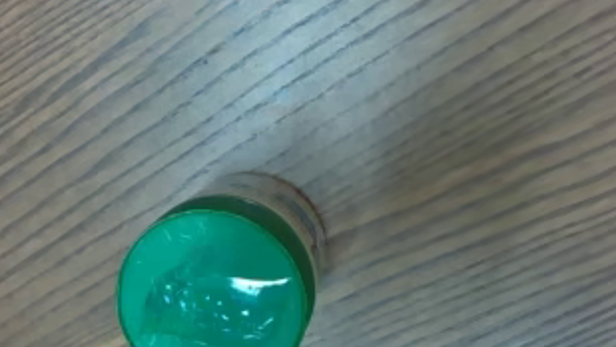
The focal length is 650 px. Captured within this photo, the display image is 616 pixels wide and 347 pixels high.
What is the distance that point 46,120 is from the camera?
0.960 ft

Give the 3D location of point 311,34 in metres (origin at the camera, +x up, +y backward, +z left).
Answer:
(0.058, -0.277, -0.001)

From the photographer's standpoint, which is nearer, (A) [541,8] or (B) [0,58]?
(A) [541,8]

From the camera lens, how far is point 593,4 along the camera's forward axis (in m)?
0.267

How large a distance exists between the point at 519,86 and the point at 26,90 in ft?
0.707

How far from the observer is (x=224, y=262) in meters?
0.206

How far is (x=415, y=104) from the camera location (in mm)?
278

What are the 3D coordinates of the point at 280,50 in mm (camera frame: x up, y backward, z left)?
(52, -279, 12)

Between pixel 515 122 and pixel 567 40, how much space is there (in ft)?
0.124

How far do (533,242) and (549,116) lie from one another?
5.4cm

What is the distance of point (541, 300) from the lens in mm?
284

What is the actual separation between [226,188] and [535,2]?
0.149 m

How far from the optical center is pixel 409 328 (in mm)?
291

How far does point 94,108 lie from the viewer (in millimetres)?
290

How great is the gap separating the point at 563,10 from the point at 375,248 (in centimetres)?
12.4

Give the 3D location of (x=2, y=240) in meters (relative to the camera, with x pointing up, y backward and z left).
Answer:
(-0.032, -0.303, 0.146)

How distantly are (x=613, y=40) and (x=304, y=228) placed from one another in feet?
0.479

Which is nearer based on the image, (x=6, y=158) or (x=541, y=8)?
(x=541, y=8)

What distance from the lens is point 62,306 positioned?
30.5 centimetres

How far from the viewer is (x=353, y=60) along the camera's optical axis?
0.911ft
